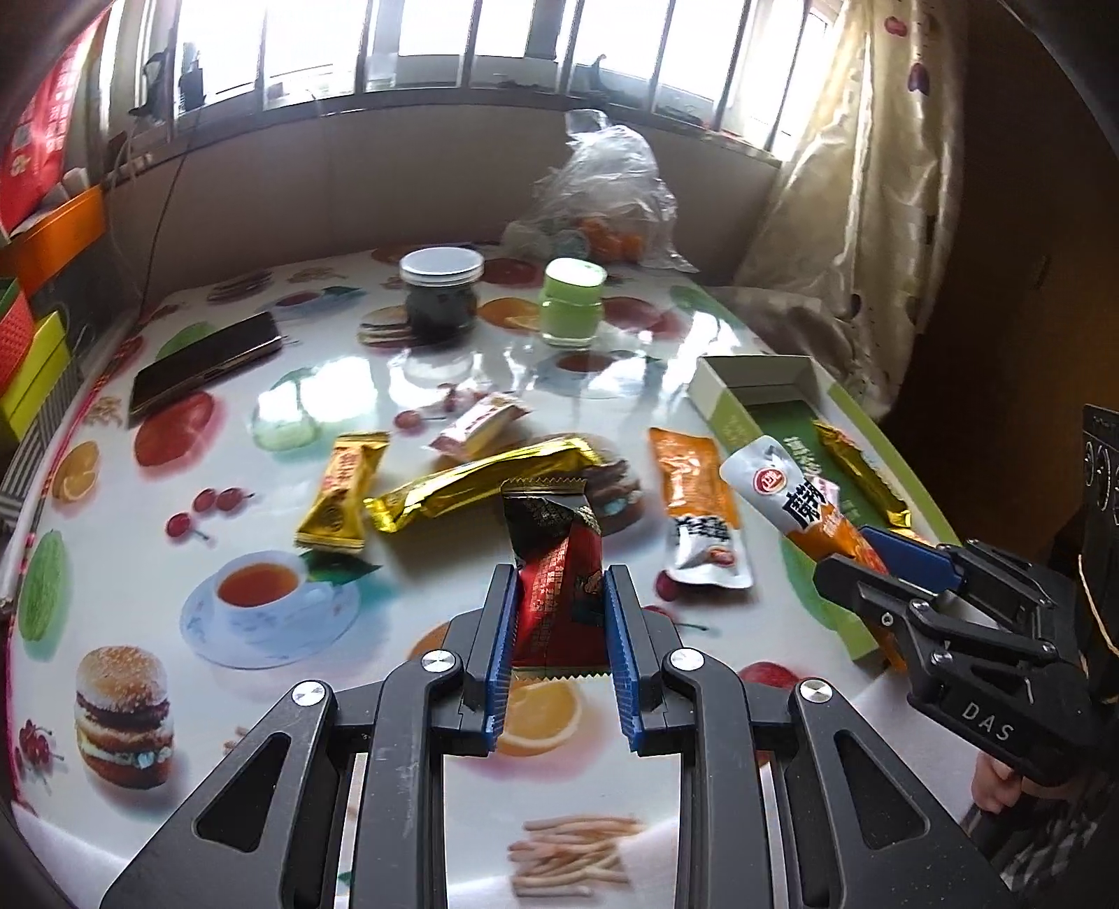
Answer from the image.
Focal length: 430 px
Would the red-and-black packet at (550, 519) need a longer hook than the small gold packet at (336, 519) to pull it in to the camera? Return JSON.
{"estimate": "no"}
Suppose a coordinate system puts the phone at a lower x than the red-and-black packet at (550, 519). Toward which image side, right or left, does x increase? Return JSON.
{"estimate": "right"}
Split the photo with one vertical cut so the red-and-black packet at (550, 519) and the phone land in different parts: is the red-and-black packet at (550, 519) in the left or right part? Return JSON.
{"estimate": "right"}
